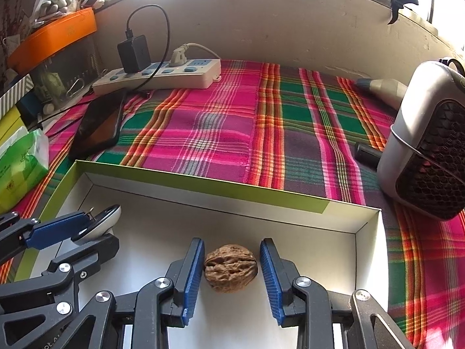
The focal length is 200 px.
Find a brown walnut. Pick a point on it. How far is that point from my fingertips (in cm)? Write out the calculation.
Where the fingertips would meet: at (231, 249), depth: about 12.9 cm
Brown walnut: at (230, 267), depth: about 9.9 cm
Forward = object depth - fingertip depth = 9.9 - 12.9 = -3.0 cm
Right of the fingertips: about -0.1 cm
Down from the fingertips: about 0.1 cm
Distance = sqrt(forward^2 + right^2 + down^2) = sqrt((-3.0)^2 + (-0.1)^2 + 0.1^2) = 3.0 cm
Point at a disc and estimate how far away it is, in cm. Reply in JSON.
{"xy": [107, 220], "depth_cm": 12.0}
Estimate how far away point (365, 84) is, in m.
0.251
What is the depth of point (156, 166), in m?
0.175
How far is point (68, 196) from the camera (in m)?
0.136
